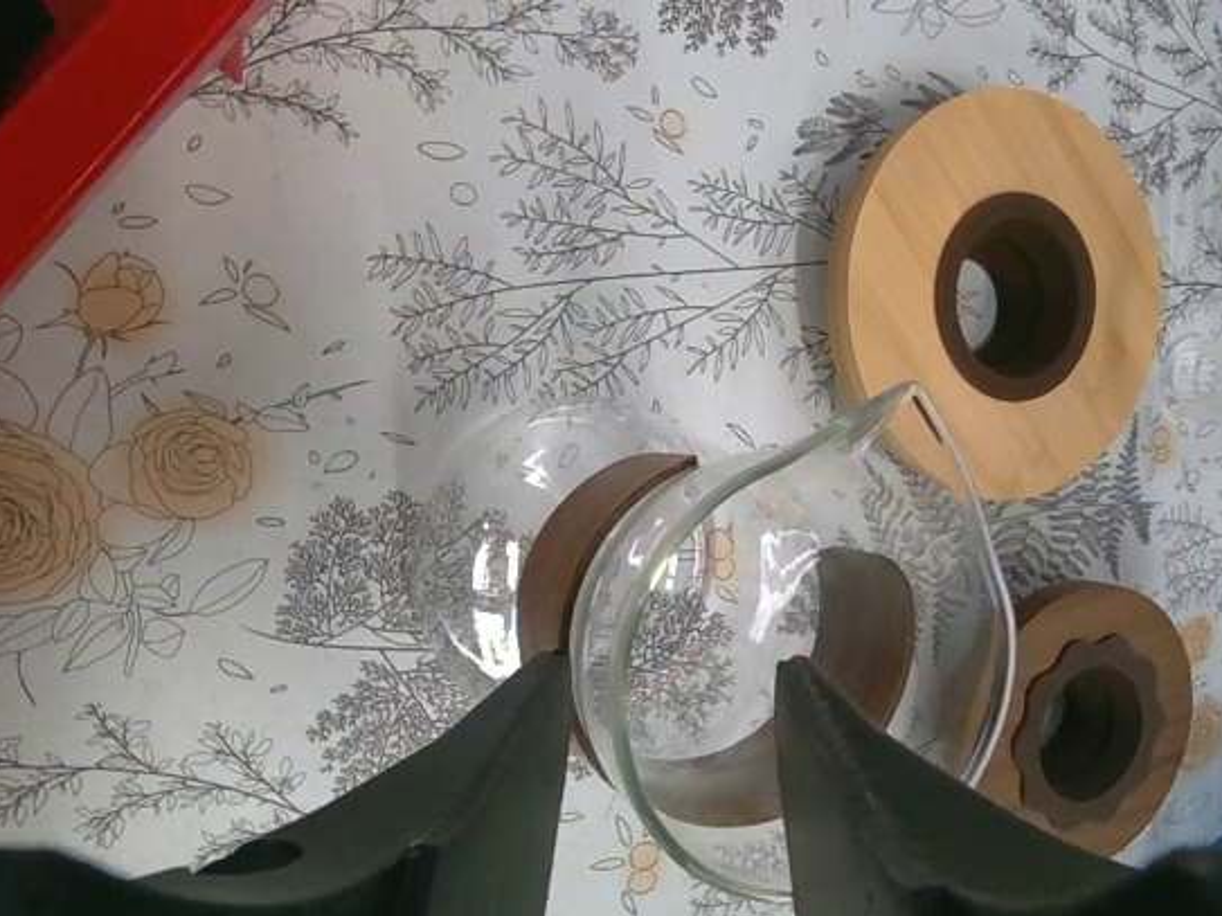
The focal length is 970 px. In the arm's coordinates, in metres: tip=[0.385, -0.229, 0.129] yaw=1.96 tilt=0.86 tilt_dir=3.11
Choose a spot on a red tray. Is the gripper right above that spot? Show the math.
Red tray: pixel (131, 55)
Going straight down, the gripper lands at: (484, 575)
Error right in the image ~ -0.072 m
Error up in the image ~ 0.094 m
Image right, in the arm's axes = (cos(yaw), sin(yaw)) = (cos(1.96), sin(1.96)) = (-0.379, 0.925)
Image up, in the arm's axes = (-sin(yaw), cos(yaw)) = (-0.925, -0.379)
Move = error right * image right + error up * image up = -0.072 * (-0.379, 0.925) + 0.094 * (-0.925, -0.379) = (-0.060, -0.102) m
Target = tip + move = (0.385, -0.229) + (-0.060, -0.102) = (0.325, -0.331) m
Length of the move = sqrt((-0.060)**2 + (-0.102)**2) = 0.118 m
Lined up (within 0.02 m)? 0.118 >= 0.02, so no
